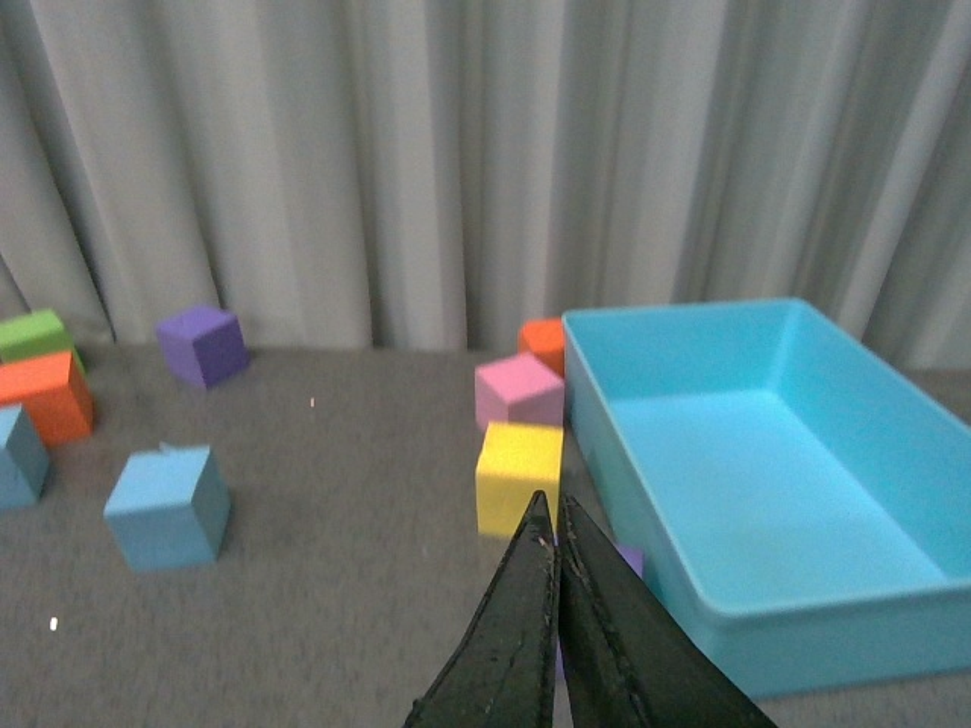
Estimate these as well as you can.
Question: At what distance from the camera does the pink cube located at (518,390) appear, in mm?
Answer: 505 millimetres

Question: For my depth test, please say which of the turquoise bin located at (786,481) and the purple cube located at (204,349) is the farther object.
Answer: The purple cube

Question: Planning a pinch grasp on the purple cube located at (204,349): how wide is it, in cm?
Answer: 7.9 centimetres

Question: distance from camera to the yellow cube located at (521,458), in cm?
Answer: 42.4 centimetres

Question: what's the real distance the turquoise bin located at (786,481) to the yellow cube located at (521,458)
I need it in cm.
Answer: 23.3 centimetres

